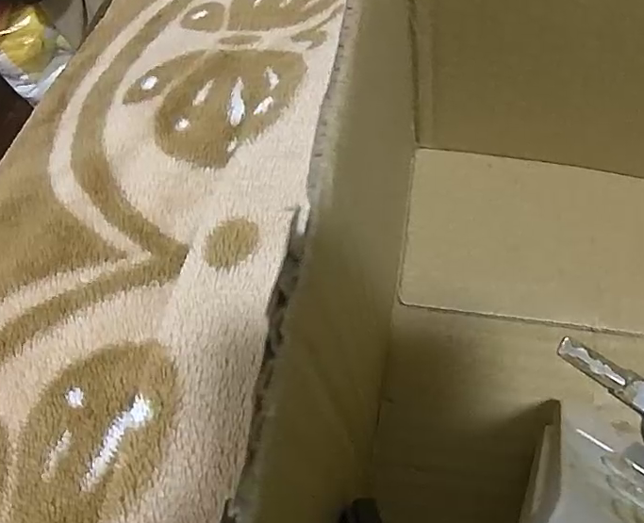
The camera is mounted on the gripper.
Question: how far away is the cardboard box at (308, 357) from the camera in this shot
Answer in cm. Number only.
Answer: 8.8

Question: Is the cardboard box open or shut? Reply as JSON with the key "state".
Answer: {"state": "open"}

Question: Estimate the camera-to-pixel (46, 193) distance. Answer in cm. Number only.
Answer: 29.2

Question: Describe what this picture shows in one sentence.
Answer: A plush brown and cream blanket with a curving, rounded pattern lies beside a cardboard box, which has a pale object and a metallic-looking piece at its lower right.

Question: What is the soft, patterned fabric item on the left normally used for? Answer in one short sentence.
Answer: It is normally used to cover something and keep people warm.

